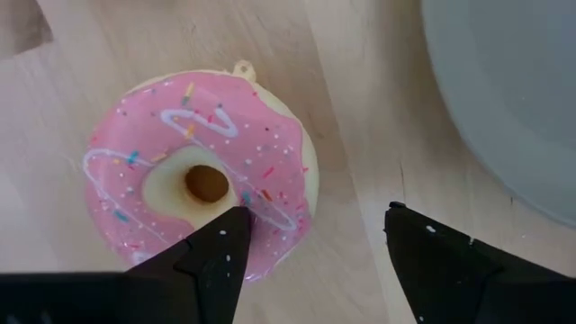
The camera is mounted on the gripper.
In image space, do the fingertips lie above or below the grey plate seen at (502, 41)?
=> The fingertips appear below the grey plate seen at (502, 41) in the photo.
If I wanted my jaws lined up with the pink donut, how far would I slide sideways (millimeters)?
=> 36 millimetres to the left, more or less.
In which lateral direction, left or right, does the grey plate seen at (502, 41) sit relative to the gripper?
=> The answer is right.
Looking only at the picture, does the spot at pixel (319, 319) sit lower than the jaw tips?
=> Yes.
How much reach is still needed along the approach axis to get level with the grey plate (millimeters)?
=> The grey plate is 13 millimetres ahead.
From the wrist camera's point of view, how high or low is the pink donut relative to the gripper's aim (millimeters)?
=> Looks like 40 millimetres up.
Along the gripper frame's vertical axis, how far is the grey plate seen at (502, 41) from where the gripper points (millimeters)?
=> Shift 60 millimetres up.
